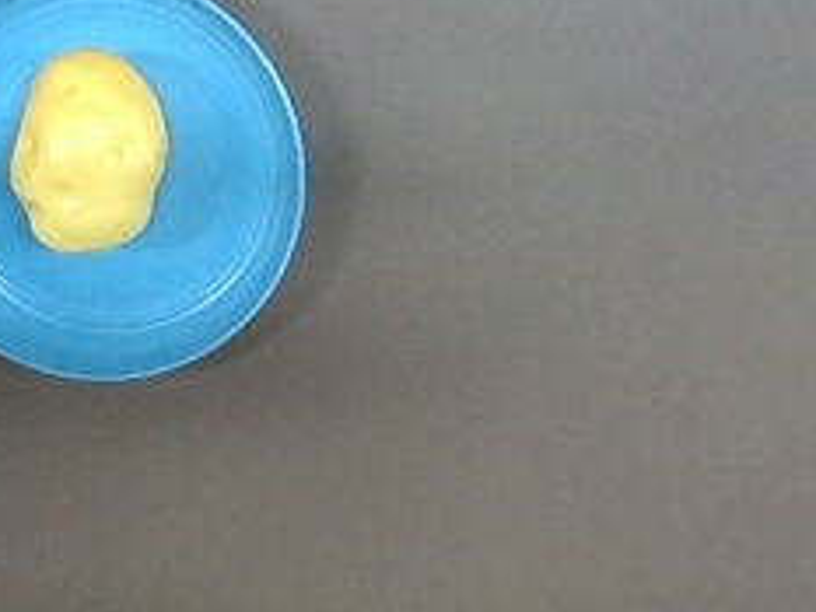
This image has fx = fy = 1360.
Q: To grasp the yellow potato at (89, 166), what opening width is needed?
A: 66 millimetres.
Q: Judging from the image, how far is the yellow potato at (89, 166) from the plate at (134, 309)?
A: 89 millimetres.
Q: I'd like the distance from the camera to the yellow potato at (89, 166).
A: 592 millimetres.
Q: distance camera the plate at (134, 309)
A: 648 millimetres.
